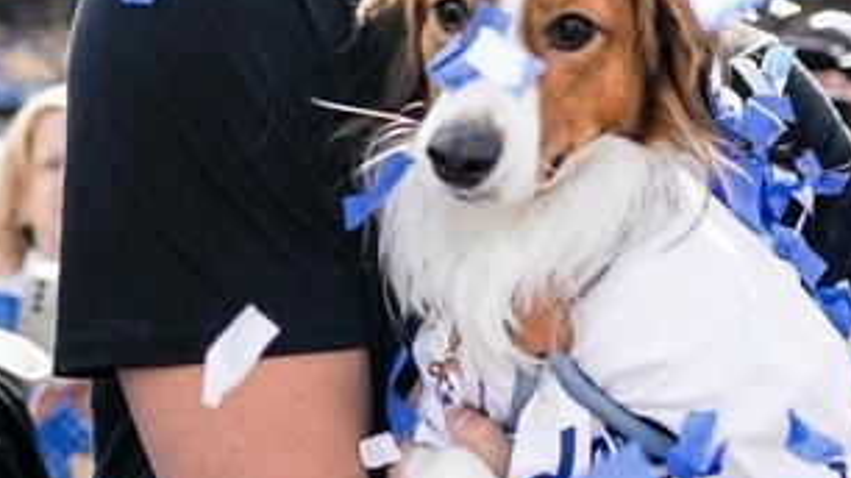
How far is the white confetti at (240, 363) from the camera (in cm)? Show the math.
Opposite edges: (270, 318), (201, 401)
True size: about 4.3 cm
Size in pixels = sqrt((270 - 201)^2 + (401 - 318)^2) = 108 px
Focal length: about 1230 px
Distance from the camera = focal length * true size / size in pixels = 1230 * 4.3 / 108 = 49.0 cm
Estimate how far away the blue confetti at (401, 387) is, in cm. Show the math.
Opposite edges: (401, 346), (401, 442)
True size: about 4.3 cm
Size in pixels = 442 - 346 = 96 px
Distance from the camera = focal length * true size / size in pixels = 1230 * 4.3 / 96 = 55.1 cm
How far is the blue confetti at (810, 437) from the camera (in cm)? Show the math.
Opposite edges: (788, 418), (842, 456)
True size: about 2.9 cm
Size in pixels = sqrt((842 - 788)^2 + (456 - 418)^2) = 66 px
Distance from the camera = focal length * true size / size in pixels = 1230 * 2.9 / 66 = 54.0 cm
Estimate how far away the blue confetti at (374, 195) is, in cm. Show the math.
Opposite edges: (406, 151), (345, 227)
True size: about 4.2 cm
Size in pixels = sqrt((406 - 345)^2 + (227 - 151)^2) = 97 px
Distance from the camera = focal length * true size / size in pixels = 1230 * 4.2 / 97 = 53.3 cm
